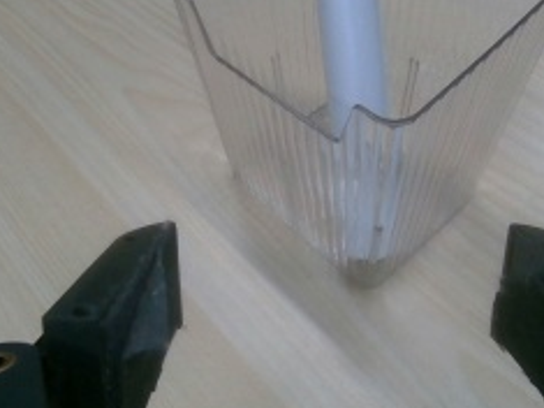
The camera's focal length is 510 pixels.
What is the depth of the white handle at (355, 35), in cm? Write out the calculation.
True size ≈ 2.1 cm
Opposite edges: (323, 39), (380, 33)
Size in pixels = √((380 − 323)² + (39 − 33)²) = 57 px
Distance = focal length × true size ÷ size in pixels = 510 × 2.1 ÷ 57 = 18.8 cm
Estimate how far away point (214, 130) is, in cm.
28.5
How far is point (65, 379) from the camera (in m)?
0.067
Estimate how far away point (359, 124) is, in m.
0.141
